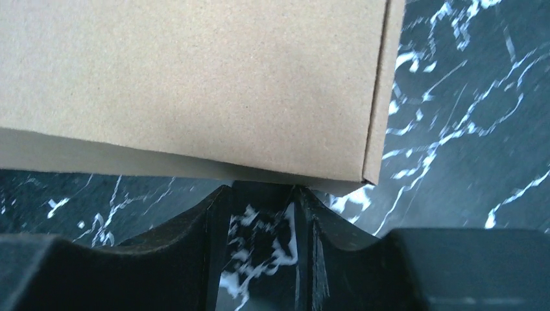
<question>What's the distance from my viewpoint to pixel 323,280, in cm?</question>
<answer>roughly 6.7 cm</answer>
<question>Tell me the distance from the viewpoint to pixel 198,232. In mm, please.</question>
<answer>roughly 86 mm</answer>
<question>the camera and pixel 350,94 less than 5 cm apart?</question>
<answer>no</answer>
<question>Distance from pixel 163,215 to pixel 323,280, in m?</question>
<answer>roughly 0.122 m</answer>
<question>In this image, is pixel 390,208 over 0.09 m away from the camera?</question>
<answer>yes</answer>
